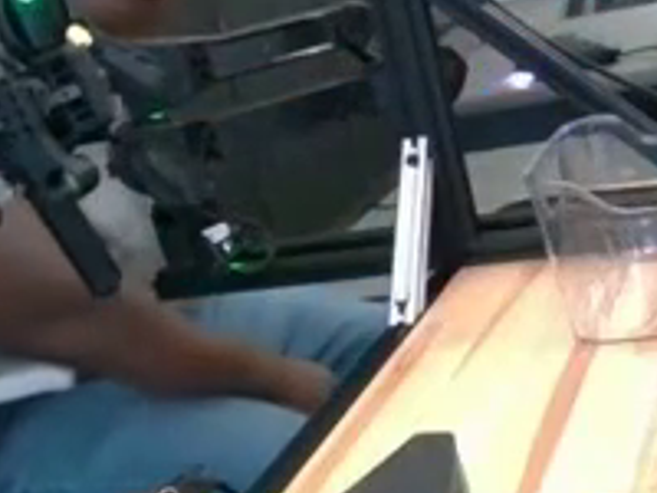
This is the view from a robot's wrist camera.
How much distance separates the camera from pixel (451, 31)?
About 843mm from the camera.
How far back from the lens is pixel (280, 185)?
About 973mm from the camera.
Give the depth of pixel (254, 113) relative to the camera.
Somewhere near 884mm.
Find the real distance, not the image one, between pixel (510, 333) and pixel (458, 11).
Best guess: 246mm.
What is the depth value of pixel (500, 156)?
916mm.
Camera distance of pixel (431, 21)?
799mm from the camera.
